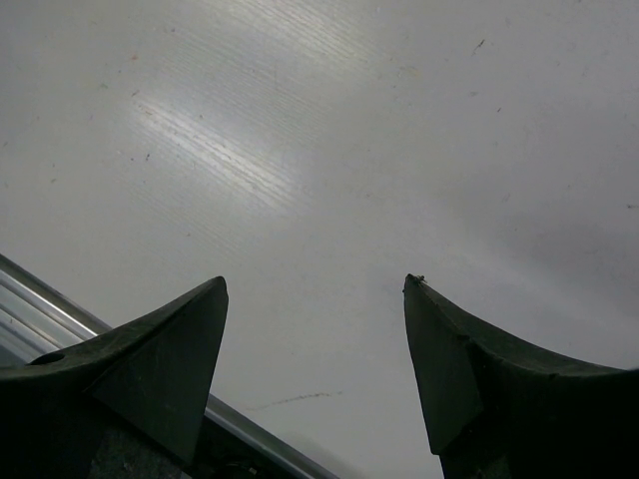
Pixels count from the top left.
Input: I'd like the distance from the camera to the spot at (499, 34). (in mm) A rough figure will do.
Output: Roughly 249 mm.
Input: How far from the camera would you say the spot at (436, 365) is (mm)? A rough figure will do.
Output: Roughly 104 mm.
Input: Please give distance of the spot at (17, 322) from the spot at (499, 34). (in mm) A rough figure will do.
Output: Roughly 526 mm.
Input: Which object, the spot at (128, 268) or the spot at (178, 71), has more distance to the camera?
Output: The spot at (128, 268).
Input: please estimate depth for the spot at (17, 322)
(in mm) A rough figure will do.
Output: Roughly 419 mm.
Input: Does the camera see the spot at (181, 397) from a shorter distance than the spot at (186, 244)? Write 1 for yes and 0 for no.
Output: 1
